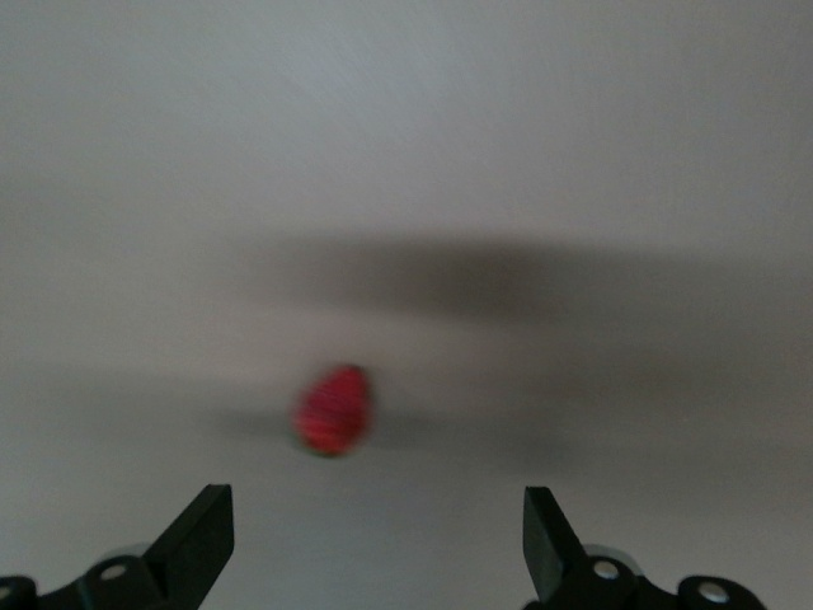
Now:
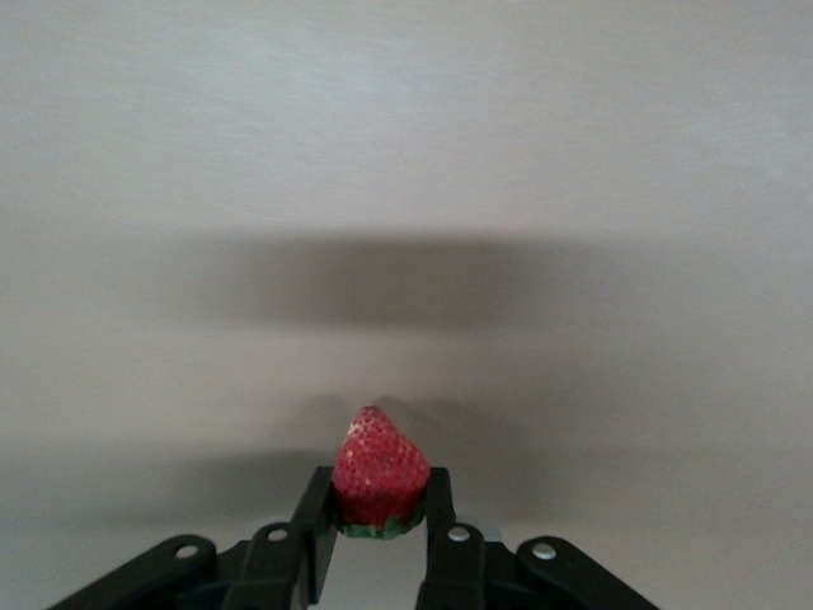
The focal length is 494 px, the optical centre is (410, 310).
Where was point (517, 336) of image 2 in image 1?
[463, 171]
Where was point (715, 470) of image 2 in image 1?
[639, 316]
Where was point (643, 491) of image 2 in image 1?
[572, 329]
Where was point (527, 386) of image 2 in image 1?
[471, 219]
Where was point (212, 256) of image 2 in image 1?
[209, 80]
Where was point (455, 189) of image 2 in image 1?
[414, 31]
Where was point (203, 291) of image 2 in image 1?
[200, 112]
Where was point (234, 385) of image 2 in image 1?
[222, 198]
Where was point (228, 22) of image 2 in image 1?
out of view
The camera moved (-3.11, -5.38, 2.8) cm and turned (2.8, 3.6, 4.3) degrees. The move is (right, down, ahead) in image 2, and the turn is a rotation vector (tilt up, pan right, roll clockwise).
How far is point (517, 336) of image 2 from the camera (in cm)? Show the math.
Match in image 1: (463, 171)
Lens distortion: small
With the camera's turn undone = (463, 171) rotated by (-2.8, -3.6, -4.3) degrees = (422, 195)
Parallax in y = 195 - 336 = -141 px
Pixels from centre = 195 - 310 = -115 px
Depth = (focal length * move down - pixels from centre * move ahead) / parallax = (494 * (-5.38) - (-115) * 2.8) / (-141) = (-2657.72 - (-322)) / (-141) = -2335.72 / (-141) = 16.6 cm
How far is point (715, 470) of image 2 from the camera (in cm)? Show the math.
Match in image 1: (639, 316)
Lens distortion: small
With the camera's turn undone = (639, 316) rotated by (-2.8, -3.6, -4.3) degrees = (603, 324)
Parallax in y = 324 - 470 = -146 px
Pixels from centre = 324 - 310 = 14 px
Depth = (focal length * move down - pixels from centre * move ahead) / parallax = (494 * (-5.38) - 14 * 2.8) / (-146) = (-2657.72 - 39.2) / (-146) = -2696.92 / (-146) = 18.5 cm
